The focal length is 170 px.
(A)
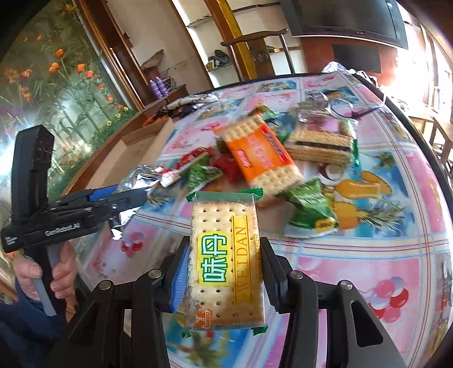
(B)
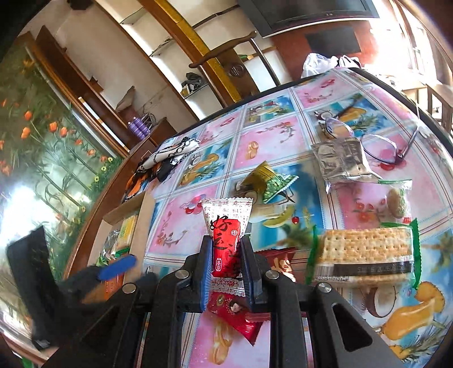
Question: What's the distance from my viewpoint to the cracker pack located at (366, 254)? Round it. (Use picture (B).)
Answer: About 4 inches

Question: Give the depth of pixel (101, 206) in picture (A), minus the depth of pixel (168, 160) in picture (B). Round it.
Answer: -13 inches

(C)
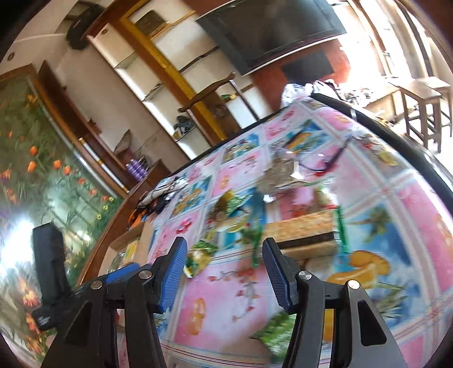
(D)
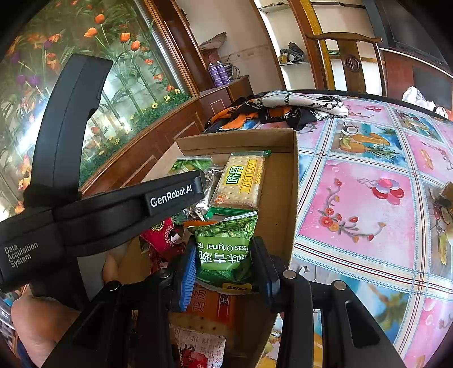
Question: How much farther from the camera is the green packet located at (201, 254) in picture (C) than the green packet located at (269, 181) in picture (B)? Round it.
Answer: 2 inches

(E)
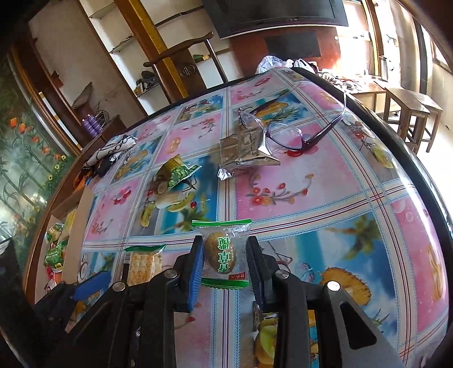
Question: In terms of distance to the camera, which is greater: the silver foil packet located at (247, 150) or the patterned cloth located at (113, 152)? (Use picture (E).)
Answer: The patterned cloth

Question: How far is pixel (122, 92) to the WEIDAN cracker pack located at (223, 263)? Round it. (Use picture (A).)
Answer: About 67 inches

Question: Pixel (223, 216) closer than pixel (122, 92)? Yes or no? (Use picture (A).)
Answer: Yes

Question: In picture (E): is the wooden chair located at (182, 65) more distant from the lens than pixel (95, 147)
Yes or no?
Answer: No

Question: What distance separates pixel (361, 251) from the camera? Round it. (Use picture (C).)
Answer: About 5 inches

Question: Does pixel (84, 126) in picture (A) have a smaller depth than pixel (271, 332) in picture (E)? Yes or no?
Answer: No

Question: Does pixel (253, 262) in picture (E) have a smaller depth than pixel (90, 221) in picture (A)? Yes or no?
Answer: Yes

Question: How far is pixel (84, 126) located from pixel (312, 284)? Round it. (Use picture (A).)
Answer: About 59 inches

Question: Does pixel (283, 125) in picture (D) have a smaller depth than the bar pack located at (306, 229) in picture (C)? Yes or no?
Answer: No

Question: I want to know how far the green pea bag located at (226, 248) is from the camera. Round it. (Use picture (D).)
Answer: About 4 inches

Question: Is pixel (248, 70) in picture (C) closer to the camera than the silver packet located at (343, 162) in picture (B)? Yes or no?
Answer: No

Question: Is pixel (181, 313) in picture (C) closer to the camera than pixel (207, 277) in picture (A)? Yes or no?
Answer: No

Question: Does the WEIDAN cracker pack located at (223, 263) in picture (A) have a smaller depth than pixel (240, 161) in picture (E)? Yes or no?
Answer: Yes

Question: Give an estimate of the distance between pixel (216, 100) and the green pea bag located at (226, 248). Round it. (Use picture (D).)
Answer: About 54 inches

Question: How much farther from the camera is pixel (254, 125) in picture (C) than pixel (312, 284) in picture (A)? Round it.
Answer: 21 inches

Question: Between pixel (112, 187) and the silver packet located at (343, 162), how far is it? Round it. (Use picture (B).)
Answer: About 54 inches

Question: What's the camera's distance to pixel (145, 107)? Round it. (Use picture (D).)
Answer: About 38 inches

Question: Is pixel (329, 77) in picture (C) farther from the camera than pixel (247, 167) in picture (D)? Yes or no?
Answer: Yes

